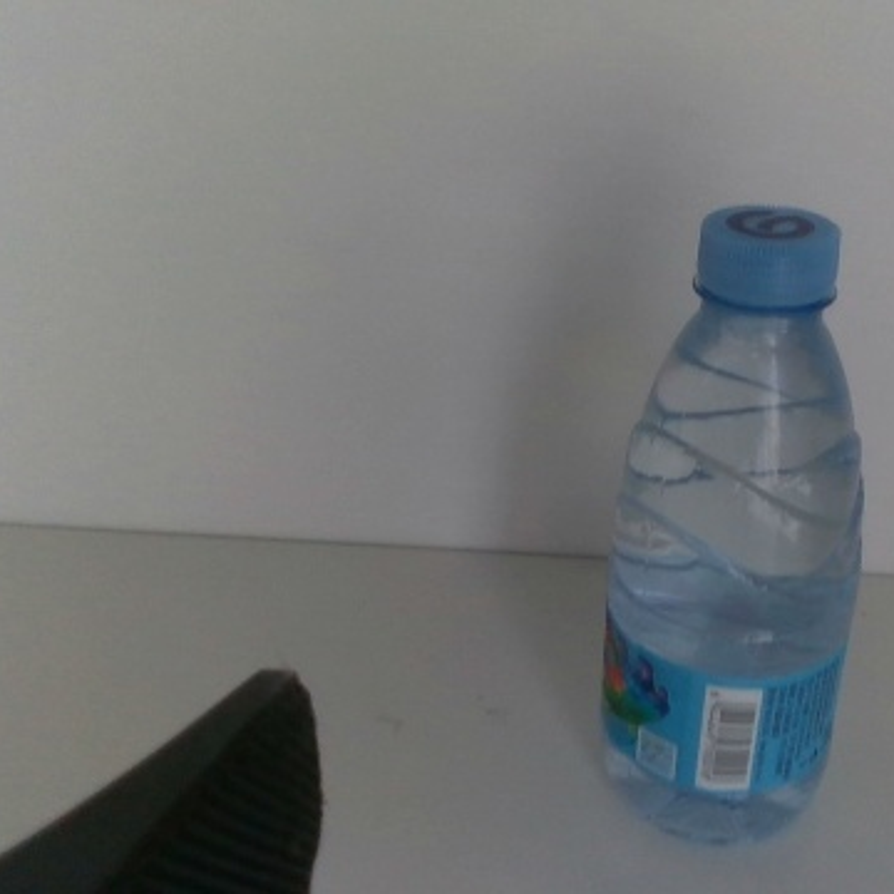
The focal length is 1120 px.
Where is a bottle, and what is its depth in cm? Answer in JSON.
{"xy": [751, 559], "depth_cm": 27.4}
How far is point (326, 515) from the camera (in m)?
0.435
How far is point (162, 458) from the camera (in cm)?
42.3
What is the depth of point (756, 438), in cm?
26.7
